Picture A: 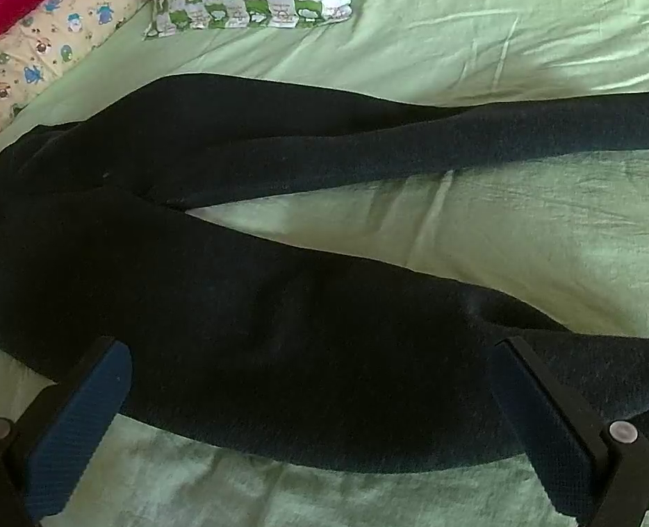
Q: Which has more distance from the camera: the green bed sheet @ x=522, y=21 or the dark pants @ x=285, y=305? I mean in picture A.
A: the green bed sheet
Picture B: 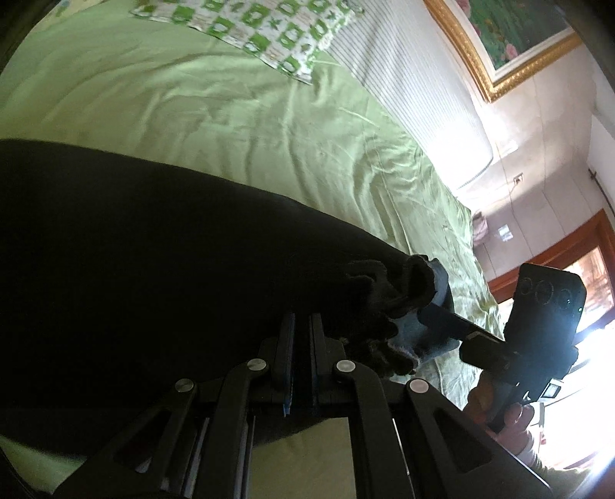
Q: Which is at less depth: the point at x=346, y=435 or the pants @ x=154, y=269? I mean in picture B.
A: the pants @ x=154, y=269
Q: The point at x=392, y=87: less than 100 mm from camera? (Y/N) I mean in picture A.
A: N
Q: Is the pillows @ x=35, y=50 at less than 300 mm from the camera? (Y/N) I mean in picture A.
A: N
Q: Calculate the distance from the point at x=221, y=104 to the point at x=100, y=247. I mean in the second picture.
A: 189 mm
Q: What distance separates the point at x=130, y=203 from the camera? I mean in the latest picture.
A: 91 mm
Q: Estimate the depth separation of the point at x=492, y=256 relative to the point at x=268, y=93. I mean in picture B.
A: 1277 mm
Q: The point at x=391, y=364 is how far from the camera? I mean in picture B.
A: 142 mm
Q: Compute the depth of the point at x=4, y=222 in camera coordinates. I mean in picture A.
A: 328 mm
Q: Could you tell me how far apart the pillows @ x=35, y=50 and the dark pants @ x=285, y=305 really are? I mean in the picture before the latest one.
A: 638 mm
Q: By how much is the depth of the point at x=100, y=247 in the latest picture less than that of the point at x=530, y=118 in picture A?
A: 175 mm
